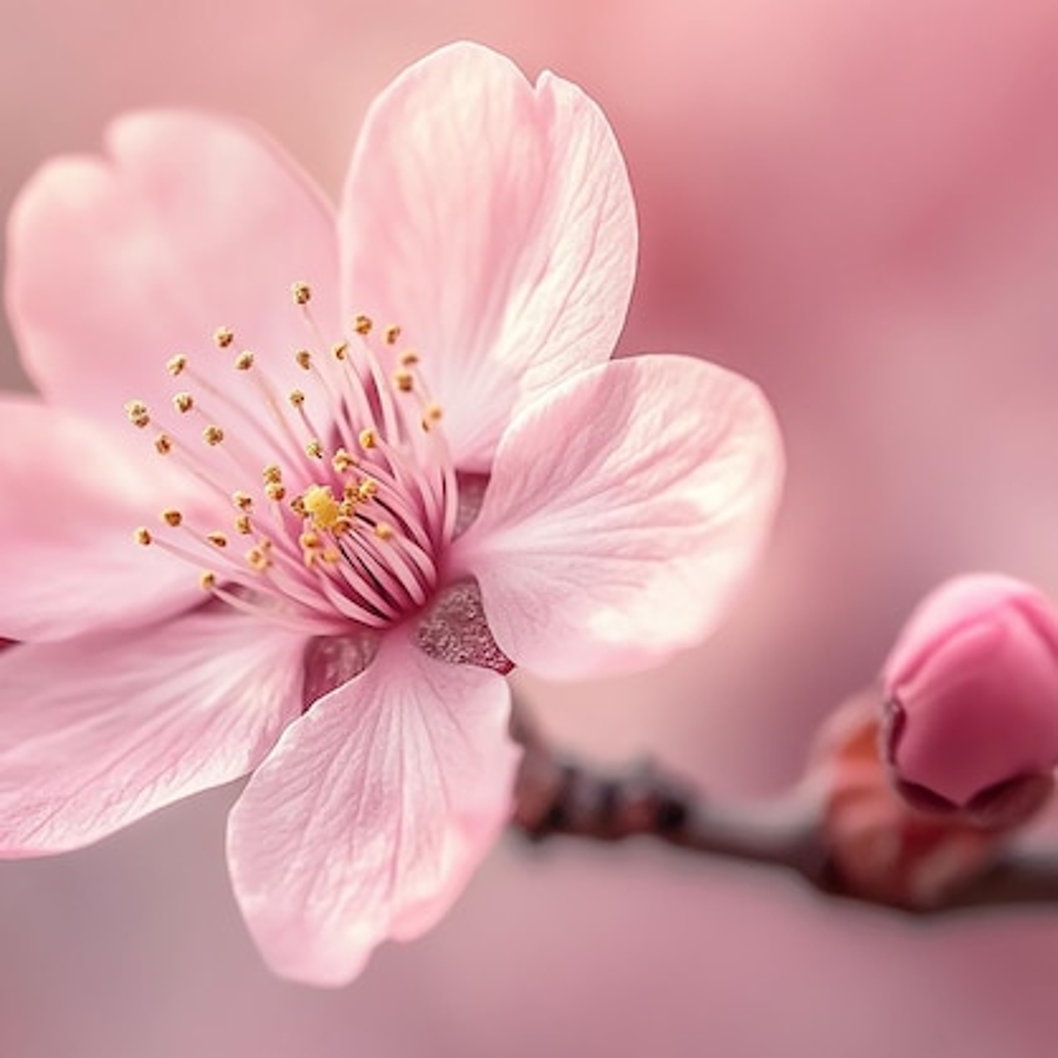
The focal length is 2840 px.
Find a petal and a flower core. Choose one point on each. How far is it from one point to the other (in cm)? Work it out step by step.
Petal: at (487, 236), depth: about 9.6 cm
Flower core: at (310, 479), depth: about 10.4 cm
Gap in the image plane: about 1.0 cm
Depth gap = 10.4 - 9.6 = 0.8 cm
Straight-line distance = sqrt(gap in the image plane^2 + depth gap^2) = sqrt(1.0^2 + 0.8^2) = 1.3 cm
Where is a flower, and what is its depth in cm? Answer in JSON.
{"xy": [304, 499], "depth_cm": 9.8}
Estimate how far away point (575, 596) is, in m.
0.091
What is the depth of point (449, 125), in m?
0.095
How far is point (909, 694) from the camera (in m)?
0.096
